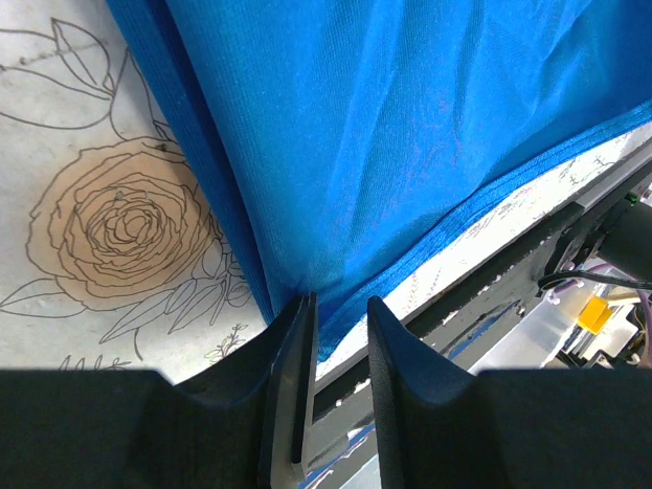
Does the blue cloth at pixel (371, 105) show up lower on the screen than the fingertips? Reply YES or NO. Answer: NO
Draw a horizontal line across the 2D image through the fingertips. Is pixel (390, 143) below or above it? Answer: above
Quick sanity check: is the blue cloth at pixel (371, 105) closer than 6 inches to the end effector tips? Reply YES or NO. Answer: YES
